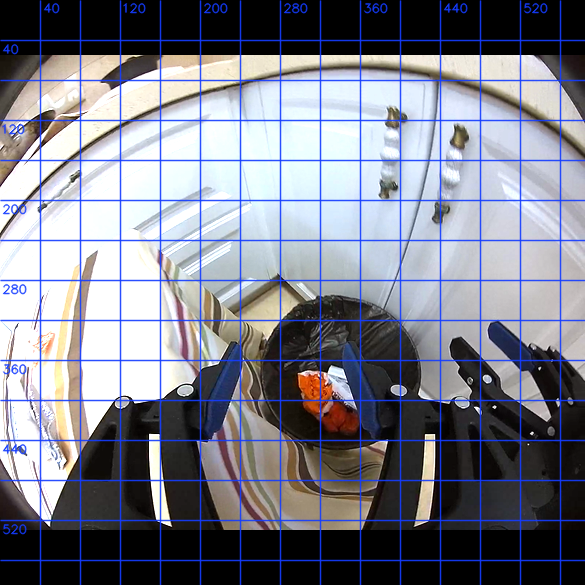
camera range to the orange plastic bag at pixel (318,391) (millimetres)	366
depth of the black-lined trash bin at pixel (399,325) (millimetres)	375
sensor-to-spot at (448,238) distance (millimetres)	226
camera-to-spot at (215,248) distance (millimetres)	571
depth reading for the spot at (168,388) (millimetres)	125
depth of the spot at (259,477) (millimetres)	150
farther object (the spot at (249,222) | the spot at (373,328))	spot at (249,222)
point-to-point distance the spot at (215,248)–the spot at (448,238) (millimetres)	530
